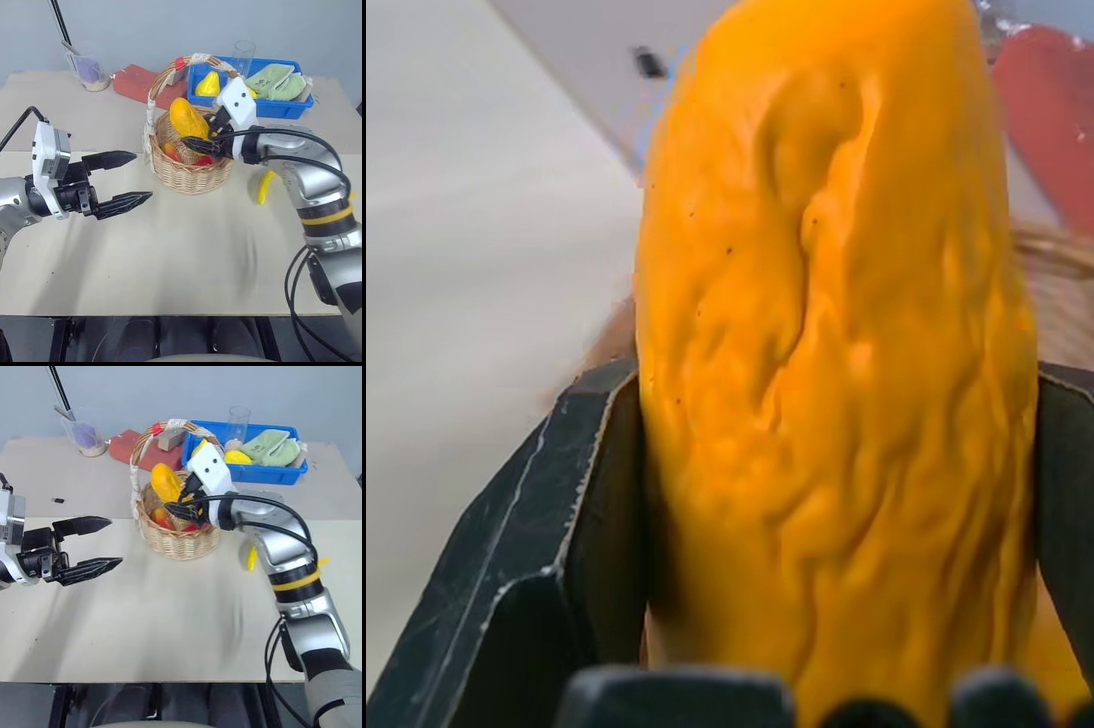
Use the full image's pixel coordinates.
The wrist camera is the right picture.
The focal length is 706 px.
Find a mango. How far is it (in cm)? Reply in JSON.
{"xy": [835, 339], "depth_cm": 7.1}
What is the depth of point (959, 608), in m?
0.073
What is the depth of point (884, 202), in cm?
7.2
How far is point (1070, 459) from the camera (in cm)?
7.8
